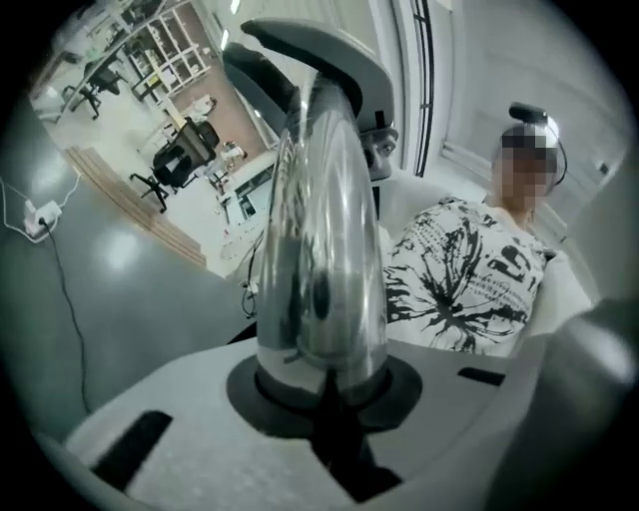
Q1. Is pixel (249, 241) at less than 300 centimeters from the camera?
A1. Yes

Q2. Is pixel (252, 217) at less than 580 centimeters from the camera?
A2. Yes

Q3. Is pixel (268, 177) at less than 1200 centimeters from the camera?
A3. Yes

